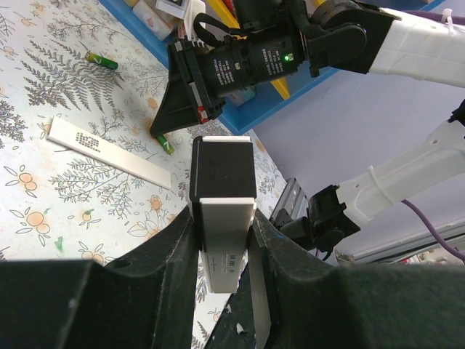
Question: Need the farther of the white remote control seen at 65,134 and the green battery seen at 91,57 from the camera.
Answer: green battery

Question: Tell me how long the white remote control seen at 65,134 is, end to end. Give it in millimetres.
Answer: 151

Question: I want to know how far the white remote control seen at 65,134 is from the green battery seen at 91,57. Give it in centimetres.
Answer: 13.8

